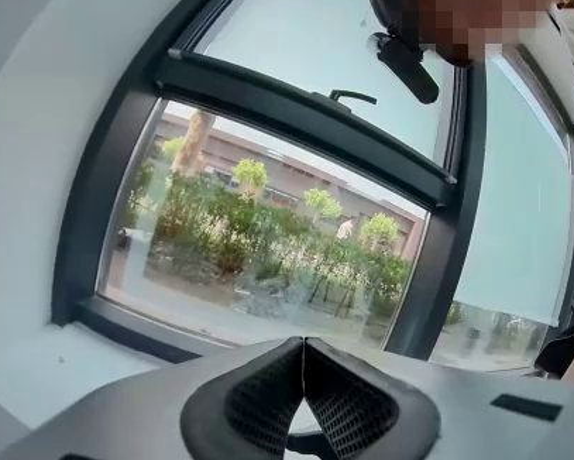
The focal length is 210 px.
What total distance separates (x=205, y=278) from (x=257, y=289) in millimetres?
139

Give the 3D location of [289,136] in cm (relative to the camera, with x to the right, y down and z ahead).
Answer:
(0.5, -23.2, 50.1)

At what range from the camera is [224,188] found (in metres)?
0.527

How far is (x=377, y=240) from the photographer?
22.79 inches

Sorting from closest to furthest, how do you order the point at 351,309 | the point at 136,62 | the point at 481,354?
the point at 136,62, the point at 351,309, the point at 481,354

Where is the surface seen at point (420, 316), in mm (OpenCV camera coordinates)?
(367, 241, 497)

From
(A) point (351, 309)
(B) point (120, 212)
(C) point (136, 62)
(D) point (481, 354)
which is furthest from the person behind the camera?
(D) point (481, 354)

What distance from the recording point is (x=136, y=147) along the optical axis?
18.57 inches

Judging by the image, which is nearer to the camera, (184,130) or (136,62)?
(136,62)

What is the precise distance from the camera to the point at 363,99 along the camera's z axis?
49.0 centimetres

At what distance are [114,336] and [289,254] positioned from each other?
1.598ft

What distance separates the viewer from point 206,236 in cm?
52.7

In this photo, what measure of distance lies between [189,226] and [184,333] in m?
0.278

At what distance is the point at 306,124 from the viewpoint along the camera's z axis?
1.517 ft

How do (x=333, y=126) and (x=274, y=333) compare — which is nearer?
(x=333, y=126)

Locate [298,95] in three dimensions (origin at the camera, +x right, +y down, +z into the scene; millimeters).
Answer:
(23, -315, 448)

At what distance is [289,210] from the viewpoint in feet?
1.798

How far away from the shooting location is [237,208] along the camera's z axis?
53.3 centimetres

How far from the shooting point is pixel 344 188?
56.0cm

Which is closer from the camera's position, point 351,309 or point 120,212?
point 120,212

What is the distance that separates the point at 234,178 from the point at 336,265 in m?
0.356

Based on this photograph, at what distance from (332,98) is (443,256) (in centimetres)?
52.5

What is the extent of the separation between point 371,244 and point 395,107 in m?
0.412
